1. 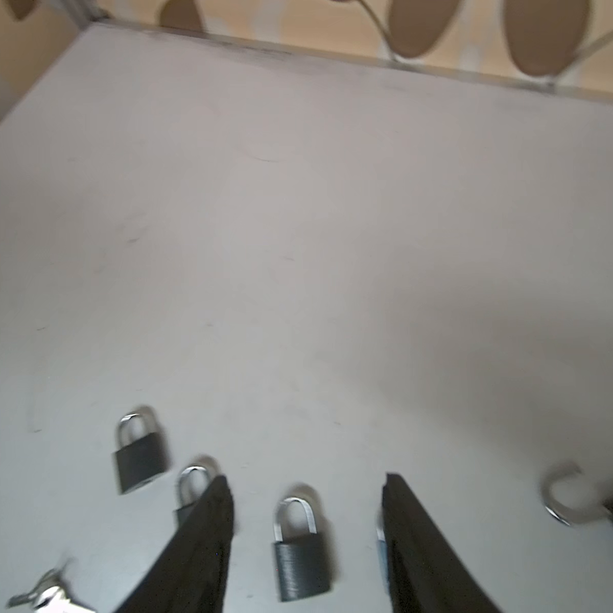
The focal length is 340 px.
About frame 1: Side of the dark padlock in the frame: left.
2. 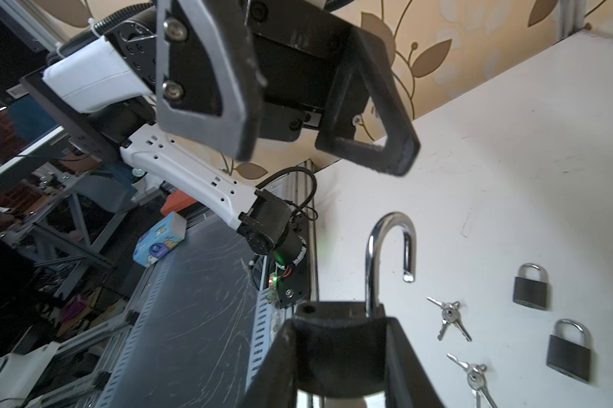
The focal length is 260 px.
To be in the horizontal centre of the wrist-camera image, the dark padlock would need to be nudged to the left.
